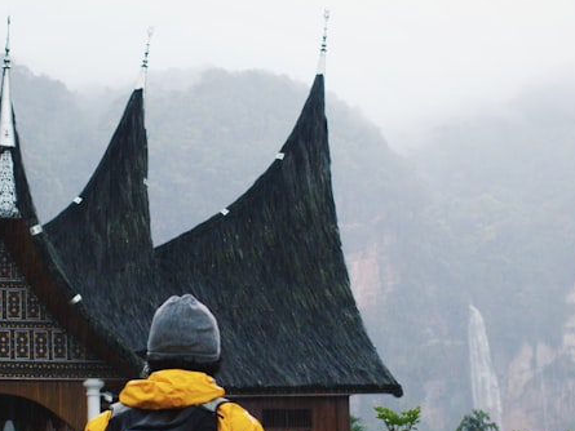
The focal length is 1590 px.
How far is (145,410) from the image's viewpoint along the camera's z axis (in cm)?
526

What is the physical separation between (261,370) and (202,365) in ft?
75.1

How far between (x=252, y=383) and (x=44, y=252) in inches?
196

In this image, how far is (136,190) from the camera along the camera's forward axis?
30505 mm

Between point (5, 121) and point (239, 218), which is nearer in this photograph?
point (5, 121)

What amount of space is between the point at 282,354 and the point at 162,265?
9.86 feet

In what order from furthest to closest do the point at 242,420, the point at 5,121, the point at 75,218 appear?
the point at 75,218
the point at 5,121
the point at 242,420

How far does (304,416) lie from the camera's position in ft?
94.2

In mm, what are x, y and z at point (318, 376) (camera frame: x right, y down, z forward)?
(556, 2887, 28483)

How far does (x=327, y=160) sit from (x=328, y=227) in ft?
5.03

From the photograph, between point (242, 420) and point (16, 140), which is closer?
point (242, 420)

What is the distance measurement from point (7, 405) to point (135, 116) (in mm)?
6466

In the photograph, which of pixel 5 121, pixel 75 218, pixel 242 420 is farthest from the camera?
pixel 75 218

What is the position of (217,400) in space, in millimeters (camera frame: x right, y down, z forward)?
(-234, 621, 5304)

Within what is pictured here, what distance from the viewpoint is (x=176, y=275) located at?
2999 cm

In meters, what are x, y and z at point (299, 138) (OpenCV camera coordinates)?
(0.23, -1.52, 31.63)

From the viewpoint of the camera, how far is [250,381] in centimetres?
2780

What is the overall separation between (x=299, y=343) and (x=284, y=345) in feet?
0.93

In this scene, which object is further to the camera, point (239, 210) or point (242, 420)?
point (239, 210)

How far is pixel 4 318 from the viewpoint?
979 inches

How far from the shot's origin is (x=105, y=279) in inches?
1153

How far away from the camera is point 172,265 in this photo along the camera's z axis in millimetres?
30074

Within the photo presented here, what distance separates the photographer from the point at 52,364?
25037mm
